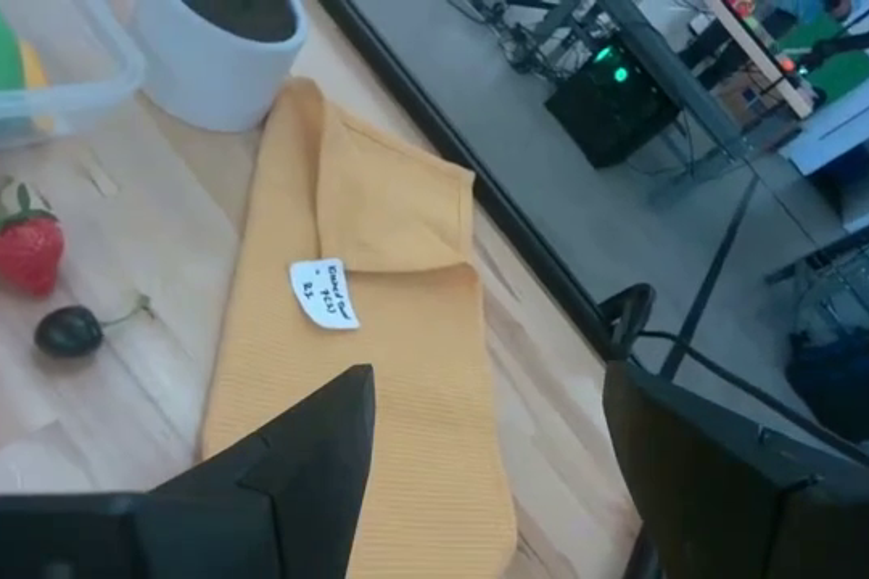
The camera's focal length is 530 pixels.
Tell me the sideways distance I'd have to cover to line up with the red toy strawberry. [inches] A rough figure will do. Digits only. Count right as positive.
-8
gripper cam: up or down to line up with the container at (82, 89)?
up
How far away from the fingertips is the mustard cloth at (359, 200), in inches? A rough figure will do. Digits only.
11
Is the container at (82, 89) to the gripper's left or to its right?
left
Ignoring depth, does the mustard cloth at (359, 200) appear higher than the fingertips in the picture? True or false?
true
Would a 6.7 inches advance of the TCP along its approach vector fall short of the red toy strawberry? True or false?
false
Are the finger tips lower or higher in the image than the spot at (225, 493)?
higher
